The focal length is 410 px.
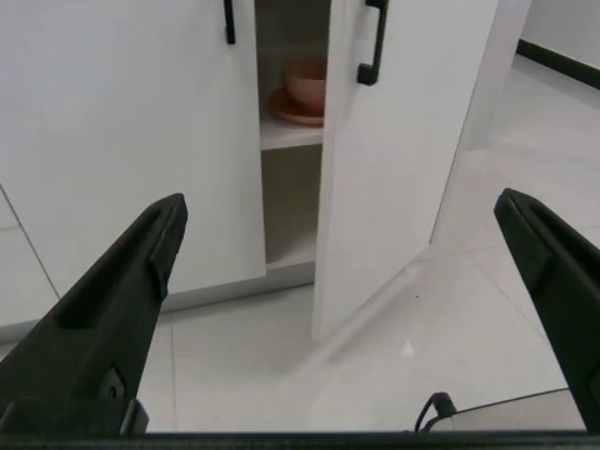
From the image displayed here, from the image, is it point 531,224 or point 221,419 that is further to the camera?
point 221,419

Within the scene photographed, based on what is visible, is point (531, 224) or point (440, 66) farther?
point (440, 66)

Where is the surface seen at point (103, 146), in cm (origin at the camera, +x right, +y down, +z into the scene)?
(-27.8, -11.0, 59.2)

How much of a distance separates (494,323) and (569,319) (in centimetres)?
88.8

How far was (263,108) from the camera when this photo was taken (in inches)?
30.49

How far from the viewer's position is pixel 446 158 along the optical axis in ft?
2.53

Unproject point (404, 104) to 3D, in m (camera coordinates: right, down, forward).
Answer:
(0.144, -0.166, 0.564)

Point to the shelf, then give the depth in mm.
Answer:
(290,131), 709 mm

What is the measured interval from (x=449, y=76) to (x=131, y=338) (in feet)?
2.17

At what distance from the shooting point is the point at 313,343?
82.7 centimetres

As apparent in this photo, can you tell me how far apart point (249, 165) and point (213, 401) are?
0.42m

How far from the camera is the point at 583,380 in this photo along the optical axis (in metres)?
0.09

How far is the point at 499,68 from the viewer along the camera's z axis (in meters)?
1.34

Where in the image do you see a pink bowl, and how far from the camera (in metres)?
[305, 85], 0.715 metres

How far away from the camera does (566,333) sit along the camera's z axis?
0.301 ft

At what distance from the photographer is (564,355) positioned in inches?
3.66

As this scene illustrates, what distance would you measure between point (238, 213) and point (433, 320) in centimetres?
48.5

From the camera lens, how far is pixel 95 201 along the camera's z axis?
2.093 feet
